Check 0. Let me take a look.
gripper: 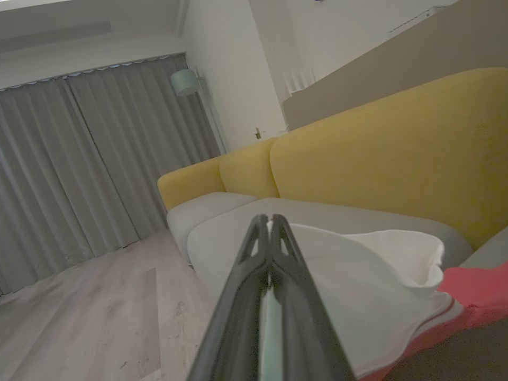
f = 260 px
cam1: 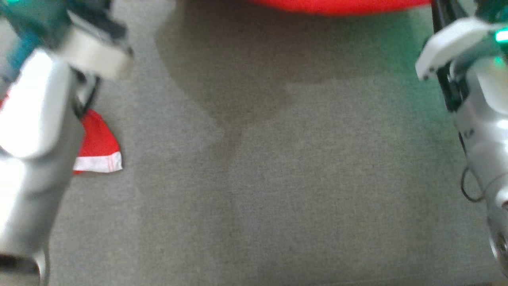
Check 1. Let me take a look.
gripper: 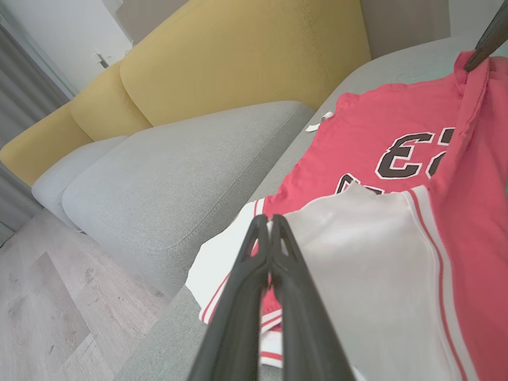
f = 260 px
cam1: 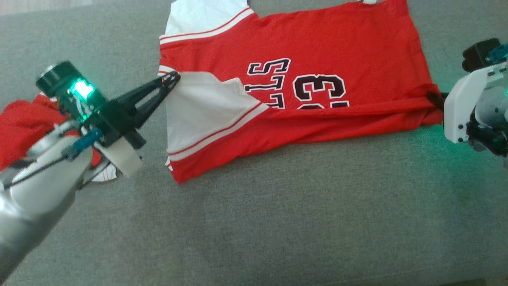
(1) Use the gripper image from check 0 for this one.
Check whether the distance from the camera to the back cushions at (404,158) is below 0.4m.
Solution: nope
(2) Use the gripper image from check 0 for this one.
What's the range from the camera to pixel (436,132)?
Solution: ~0.61m
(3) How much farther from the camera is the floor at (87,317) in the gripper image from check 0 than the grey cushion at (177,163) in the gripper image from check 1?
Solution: 0.90m
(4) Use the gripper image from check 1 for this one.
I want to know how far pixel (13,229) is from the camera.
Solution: ~2.64m
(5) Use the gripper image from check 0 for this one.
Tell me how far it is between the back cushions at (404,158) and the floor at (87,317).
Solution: ~1.87m
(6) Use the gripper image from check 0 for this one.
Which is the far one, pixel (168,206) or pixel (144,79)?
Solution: pixel (144,79)
